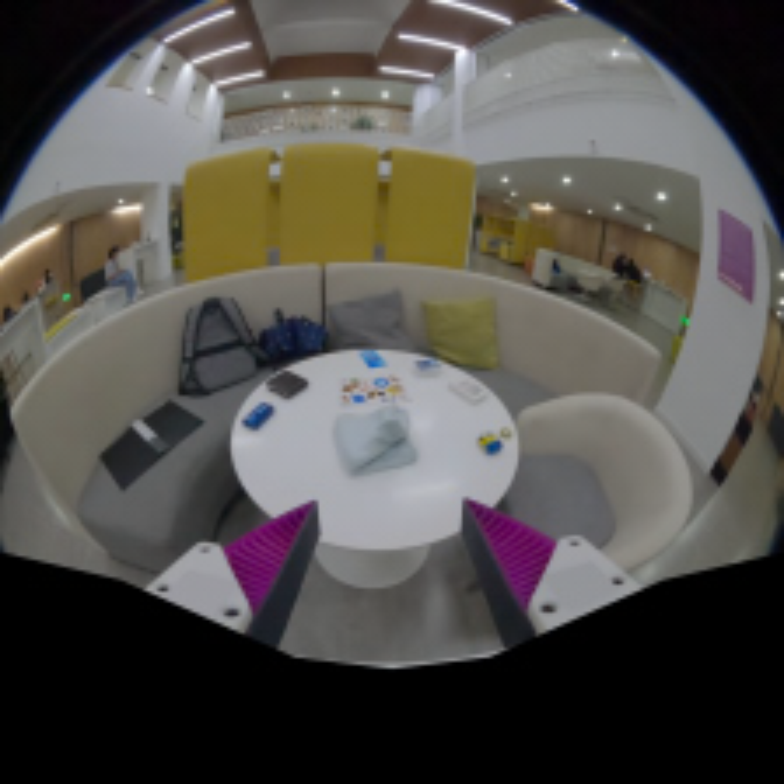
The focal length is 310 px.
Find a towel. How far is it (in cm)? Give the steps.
Location: (372, 442)
Opposite edges: (337, 448), (409, 433)
Size in the image = √((409 − 337)² + (448 − 433)²) = 74 px
Actual size ≈ 17.9 cm
Distance = focal length × actual size / size in the image = 310 × 17.9 / 74 = 75.0 cm
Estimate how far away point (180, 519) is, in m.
0.75
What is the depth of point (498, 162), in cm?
433.6
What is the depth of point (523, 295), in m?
1.53
